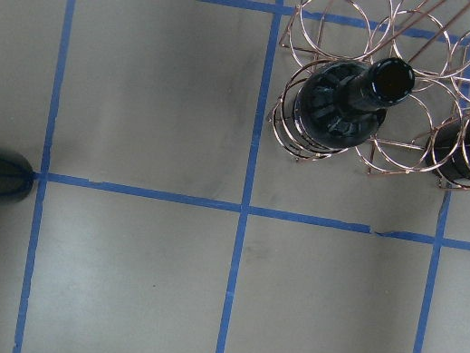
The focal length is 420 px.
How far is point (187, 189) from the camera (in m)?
0.504
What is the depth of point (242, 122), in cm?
50.1
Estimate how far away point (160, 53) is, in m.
0.497
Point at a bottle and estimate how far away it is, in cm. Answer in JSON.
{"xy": [342, 100], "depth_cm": 31.1}
